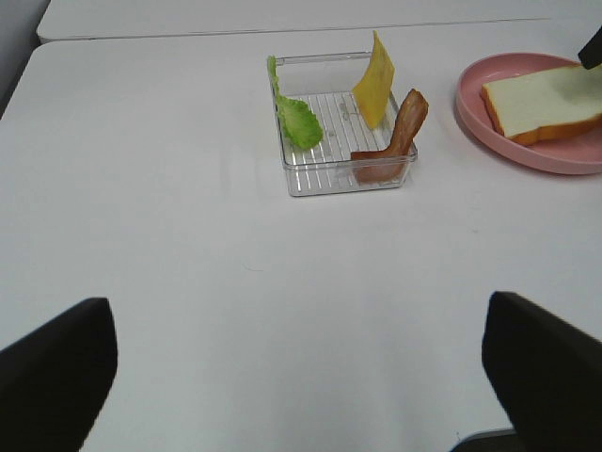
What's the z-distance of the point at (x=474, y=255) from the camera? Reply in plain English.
The z-distance from the camera to the point at (x=474, y=255) is 17.1 inches.
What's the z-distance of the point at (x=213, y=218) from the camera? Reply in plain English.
The z-distance from the camera to the point at (x=213, y=218) is 18.0 inches.
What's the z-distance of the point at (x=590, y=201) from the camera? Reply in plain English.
The z-distance from the camera to the point at (x=590, y=201) is 18.9 inches.
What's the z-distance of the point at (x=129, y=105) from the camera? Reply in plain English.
The z-distance from the camera to the point at (x=129, y=105) is 22.5 inches.
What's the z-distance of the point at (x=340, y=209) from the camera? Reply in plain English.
The z-distance from the camera to the point at (x=340, y=209) is 18.5 inches.
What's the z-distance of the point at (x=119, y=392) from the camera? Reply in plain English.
The z-distance from the camera to the point at (x=119, y=392) is 13.7 inches.
